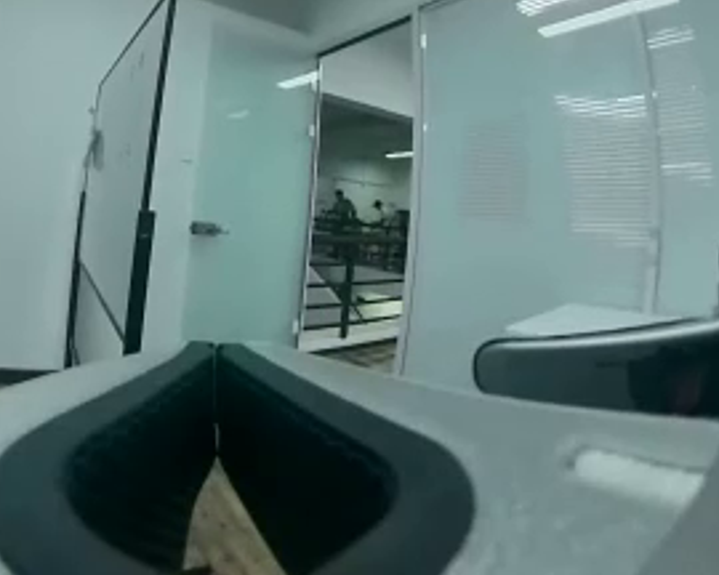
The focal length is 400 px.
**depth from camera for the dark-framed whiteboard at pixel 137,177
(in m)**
0.81

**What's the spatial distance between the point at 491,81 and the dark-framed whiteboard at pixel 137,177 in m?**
1.82

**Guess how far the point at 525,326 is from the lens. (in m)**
1.46

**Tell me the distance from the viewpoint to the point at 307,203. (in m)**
2.92

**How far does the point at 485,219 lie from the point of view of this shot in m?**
2.05

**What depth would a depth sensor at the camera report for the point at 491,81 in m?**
1.93

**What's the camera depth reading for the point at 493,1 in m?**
1.83

